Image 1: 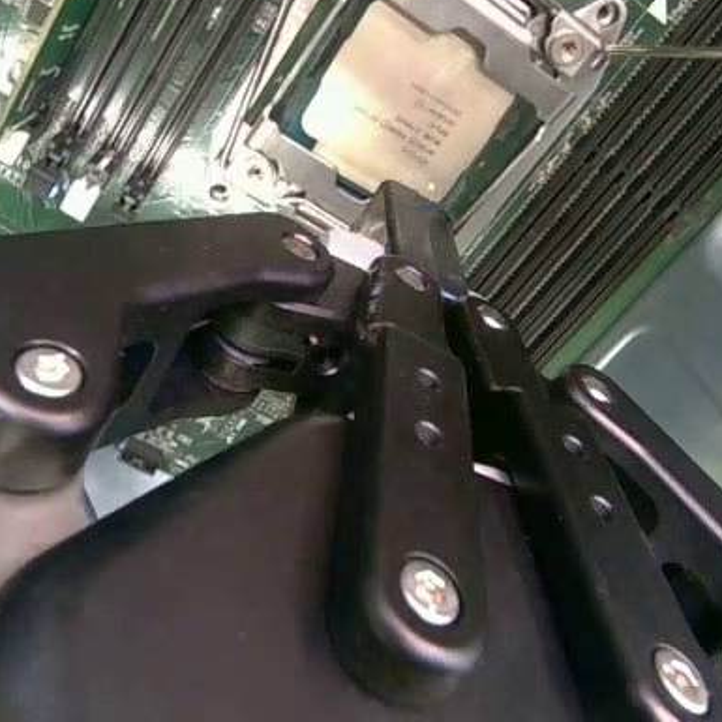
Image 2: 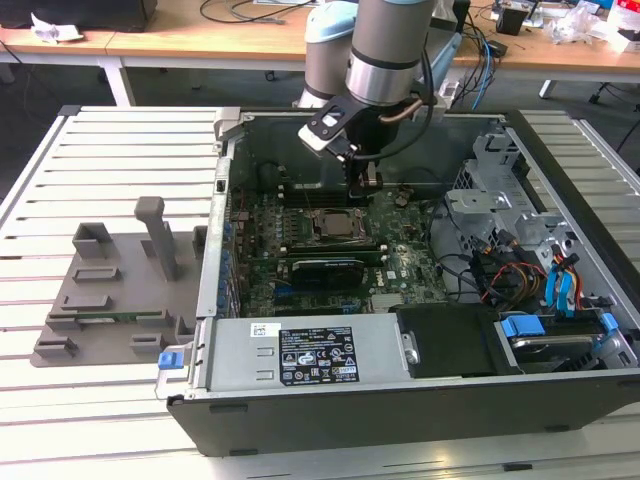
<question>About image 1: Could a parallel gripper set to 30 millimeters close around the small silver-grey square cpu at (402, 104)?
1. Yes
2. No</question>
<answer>2</answer>
